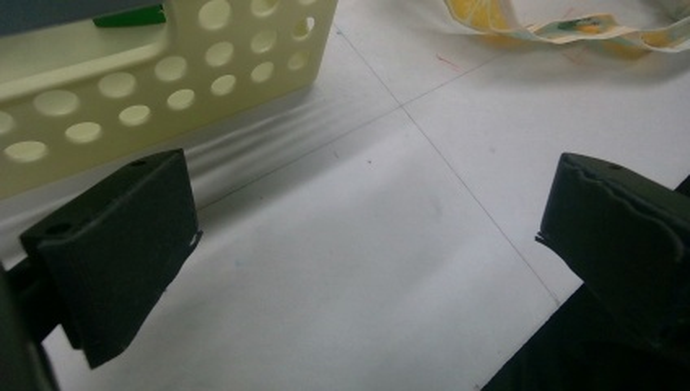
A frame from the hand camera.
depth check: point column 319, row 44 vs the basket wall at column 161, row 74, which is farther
Point column 319, row 44
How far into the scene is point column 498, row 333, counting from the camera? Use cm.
13.4 centimetres
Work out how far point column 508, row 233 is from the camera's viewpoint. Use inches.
6.0 inches
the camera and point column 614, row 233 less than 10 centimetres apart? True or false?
True
